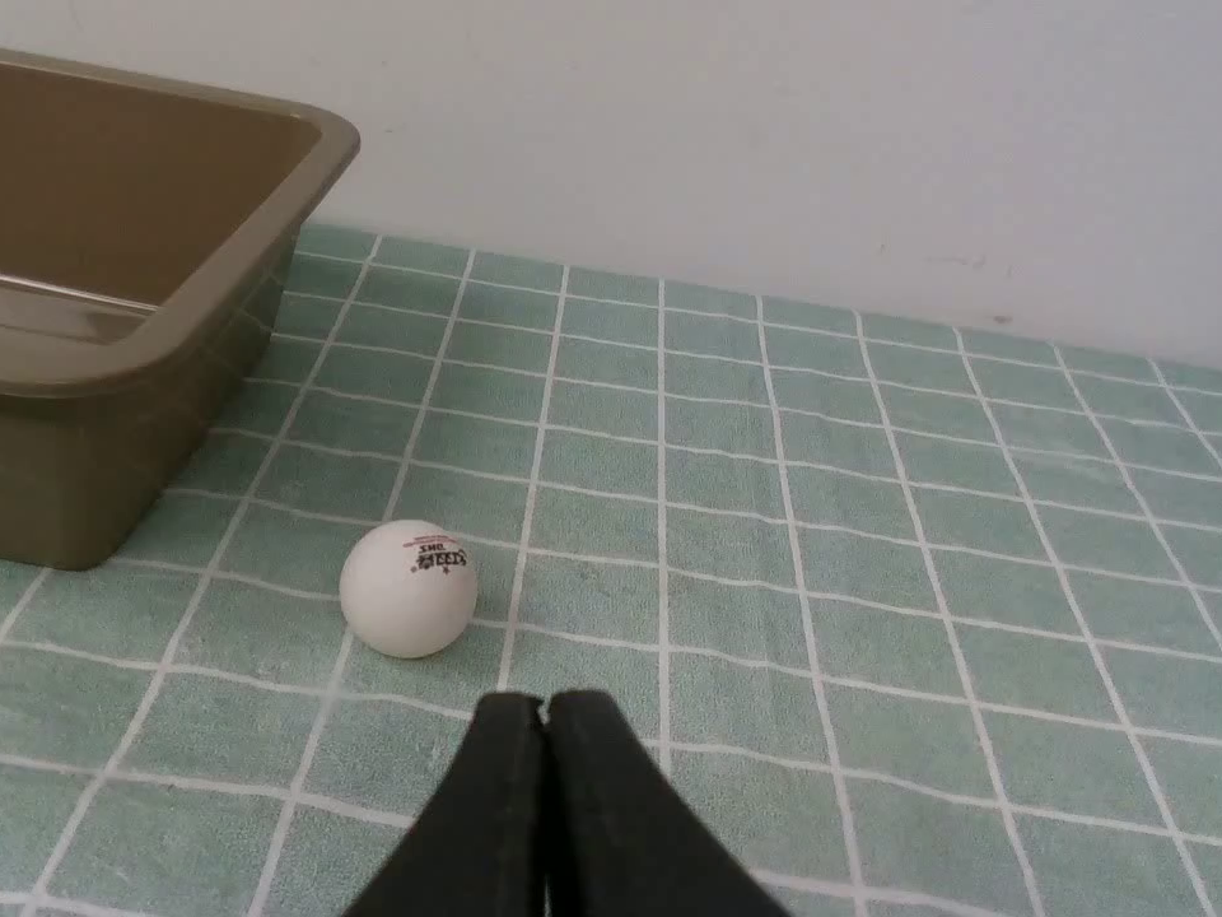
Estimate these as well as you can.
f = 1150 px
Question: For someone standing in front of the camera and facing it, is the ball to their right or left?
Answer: Right.

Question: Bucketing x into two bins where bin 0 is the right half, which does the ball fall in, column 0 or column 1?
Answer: Column 1.

